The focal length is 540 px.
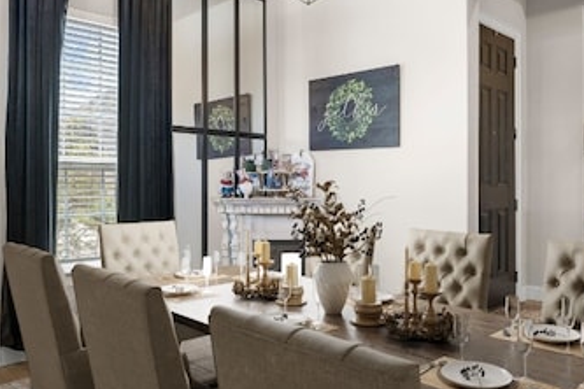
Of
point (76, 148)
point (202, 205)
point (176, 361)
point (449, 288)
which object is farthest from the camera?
point (202, 205)

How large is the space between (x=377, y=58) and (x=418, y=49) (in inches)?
15.3

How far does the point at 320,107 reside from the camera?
16.6ft

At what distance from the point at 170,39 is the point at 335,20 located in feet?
5.08

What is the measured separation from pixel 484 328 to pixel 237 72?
3.61 meters

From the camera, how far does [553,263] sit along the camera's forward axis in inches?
96.3

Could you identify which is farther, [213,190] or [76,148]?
[213,190]

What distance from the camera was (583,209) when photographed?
5.21m

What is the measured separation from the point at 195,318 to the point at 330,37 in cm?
354

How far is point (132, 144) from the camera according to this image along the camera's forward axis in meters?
4.14

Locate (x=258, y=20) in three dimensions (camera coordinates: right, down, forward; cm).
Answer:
(-33, -171, 523)

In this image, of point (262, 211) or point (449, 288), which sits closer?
point (449, 288)

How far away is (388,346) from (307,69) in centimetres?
381

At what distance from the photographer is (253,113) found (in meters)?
5.16

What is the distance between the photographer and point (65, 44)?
3.97m

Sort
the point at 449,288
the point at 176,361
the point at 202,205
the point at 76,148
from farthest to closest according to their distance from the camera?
the point at 202,205 > the point at 76,148 > the point at 449,288 > the point at 176,361

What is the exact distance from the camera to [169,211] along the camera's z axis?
14.3 ft

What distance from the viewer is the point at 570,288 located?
2.37 m

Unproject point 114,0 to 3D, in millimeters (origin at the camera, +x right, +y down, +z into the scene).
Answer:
(-1389, -1520, 4152)

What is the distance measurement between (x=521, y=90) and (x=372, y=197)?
1.92m

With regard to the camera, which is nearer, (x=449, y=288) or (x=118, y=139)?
(x=449, y=288)

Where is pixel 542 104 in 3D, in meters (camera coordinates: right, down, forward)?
(2.47, -0.90, 5.42)

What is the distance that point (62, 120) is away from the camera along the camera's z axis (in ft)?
13.0
